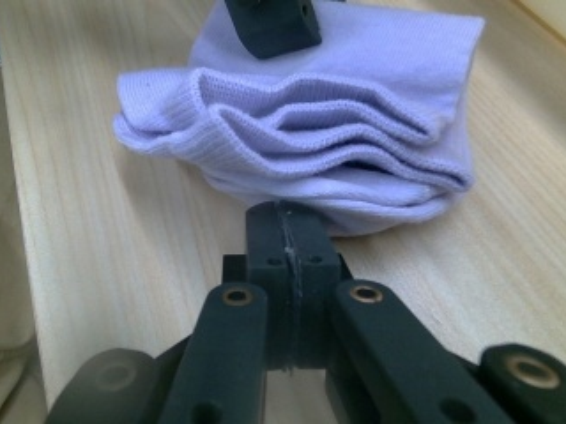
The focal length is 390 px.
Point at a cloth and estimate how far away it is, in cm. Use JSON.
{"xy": [322, 128], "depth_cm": 8.6}
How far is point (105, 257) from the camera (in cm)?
12.2
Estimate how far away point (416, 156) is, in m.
0.090
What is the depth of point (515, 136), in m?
0.121
